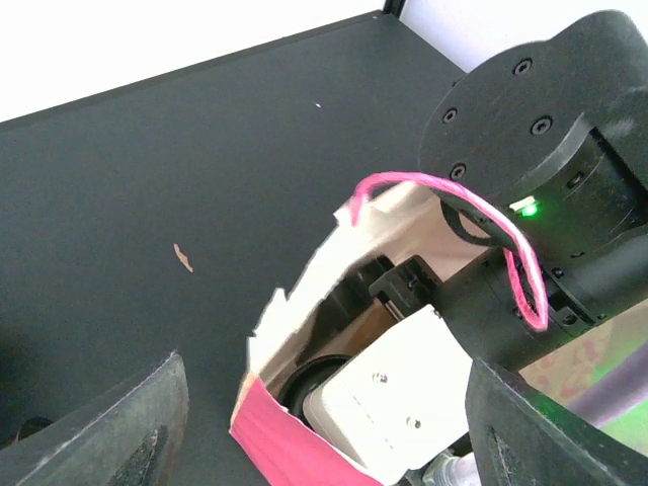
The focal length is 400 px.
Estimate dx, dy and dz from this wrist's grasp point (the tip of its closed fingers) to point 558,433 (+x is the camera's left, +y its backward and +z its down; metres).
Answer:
(-0.035, 0.036, -0.004)

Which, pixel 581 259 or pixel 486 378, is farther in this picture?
pixel 581 259

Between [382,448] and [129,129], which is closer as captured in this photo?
[382,448]

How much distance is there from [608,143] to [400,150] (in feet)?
1.596

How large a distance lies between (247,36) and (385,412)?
664 millimetres

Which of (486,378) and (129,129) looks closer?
(486,378)

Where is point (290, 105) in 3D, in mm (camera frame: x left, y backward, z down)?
(52, -589, -208)

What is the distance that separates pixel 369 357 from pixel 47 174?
0.467m

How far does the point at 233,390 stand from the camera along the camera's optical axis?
373 mm

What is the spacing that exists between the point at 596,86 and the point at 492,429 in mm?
92

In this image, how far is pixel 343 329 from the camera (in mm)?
226

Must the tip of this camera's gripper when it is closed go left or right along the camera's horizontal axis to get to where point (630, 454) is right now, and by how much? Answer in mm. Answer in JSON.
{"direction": "right", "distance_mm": 42}

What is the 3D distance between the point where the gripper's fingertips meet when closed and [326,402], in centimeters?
5.9

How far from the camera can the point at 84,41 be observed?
1.621 feet

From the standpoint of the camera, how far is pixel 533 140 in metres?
0.113

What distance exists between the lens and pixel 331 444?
15.8 cm

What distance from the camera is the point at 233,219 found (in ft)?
1.540

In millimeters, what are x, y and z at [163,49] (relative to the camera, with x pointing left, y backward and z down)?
(234, -569, -285)

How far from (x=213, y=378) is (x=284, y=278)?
0.416 ft

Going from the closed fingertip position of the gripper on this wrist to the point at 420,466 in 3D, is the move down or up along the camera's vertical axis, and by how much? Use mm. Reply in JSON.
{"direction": "down", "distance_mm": 47}

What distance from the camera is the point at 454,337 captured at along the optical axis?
0.619ft

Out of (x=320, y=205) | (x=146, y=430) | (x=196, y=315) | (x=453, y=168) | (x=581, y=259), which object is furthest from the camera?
(x=320, y=205)

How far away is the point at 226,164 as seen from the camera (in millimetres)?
510

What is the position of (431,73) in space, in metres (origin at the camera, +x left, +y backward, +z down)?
(-0.191, -0.706, -0.308)

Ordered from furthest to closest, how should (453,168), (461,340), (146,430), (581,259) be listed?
(461,340) → (581,259) → (453,168) → (146,430)

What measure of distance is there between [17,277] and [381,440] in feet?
1.334

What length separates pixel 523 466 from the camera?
74mm
